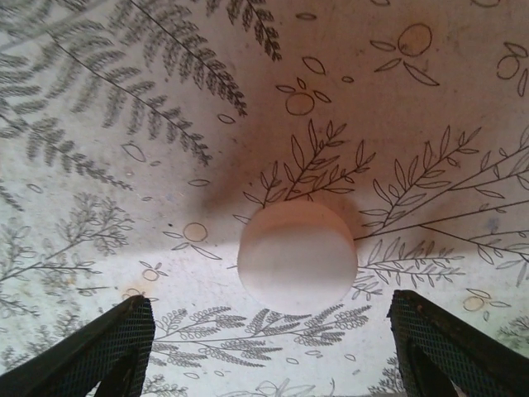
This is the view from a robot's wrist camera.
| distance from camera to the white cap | 4 inches |
